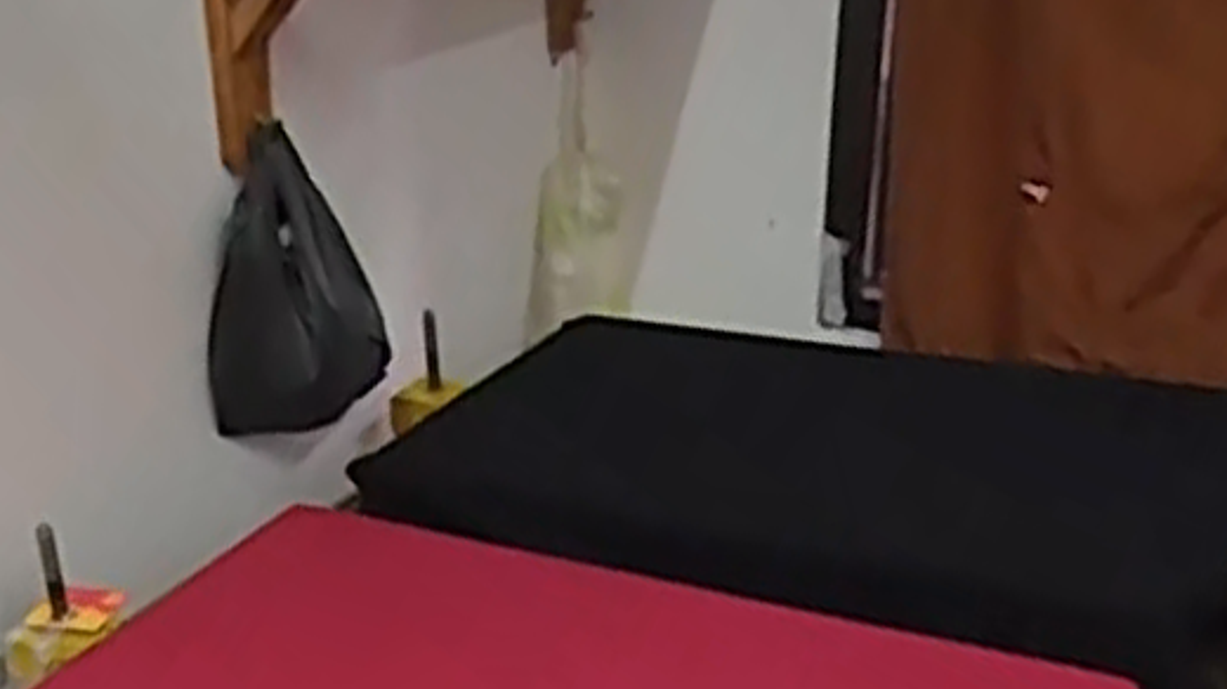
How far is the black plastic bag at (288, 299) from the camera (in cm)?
131.1
